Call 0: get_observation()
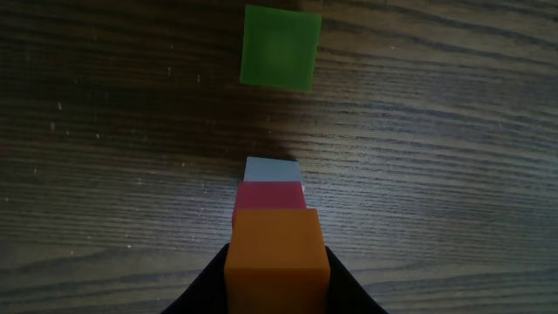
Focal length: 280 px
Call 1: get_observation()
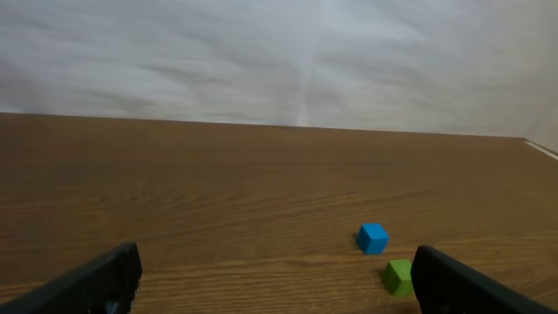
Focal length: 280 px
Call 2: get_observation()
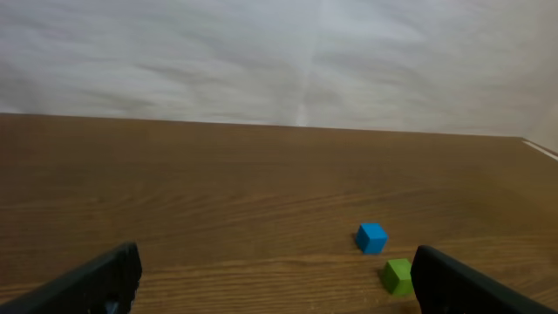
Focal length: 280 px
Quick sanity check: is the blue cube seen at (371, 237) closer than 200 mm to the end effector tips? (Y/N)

N

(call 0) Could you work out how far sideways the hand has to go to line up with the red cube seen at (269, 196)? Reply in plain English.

3 mm left, roughly.

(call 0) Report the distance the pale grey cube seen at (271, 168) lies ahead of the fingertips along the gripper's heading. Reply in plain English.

Around 47 mm forward.

